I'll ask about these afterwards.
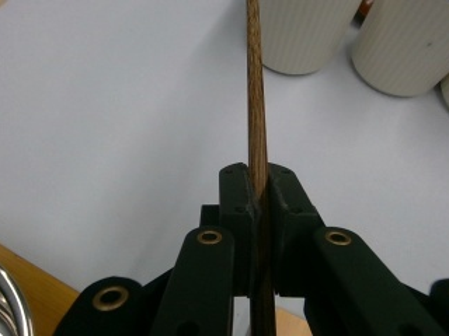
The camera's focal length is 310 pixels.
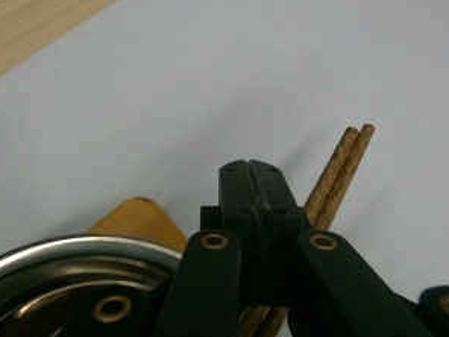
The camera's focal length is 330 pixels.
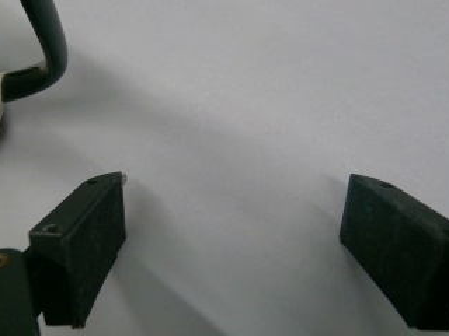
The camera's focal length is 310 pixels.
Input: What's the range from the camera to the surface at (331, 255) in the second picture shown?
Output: About 68 millimeters
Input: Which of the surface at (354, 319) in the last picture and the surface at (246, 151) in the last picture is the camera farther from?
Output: The surface at (246, 151) in the last picture
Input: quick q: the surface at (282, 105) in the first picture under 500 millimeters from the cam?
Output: Yes
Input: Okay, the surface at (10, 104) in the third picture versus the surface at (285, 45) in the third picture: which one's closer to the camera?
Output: The surface at (10, 104) in the third picture
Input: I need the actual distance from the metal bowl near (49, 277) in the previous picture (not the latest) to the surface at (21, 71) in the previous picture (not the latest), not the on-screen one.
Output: About 155 millimeters
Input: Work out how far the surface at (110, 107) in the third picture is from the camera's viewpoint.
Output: About 127 millimeters
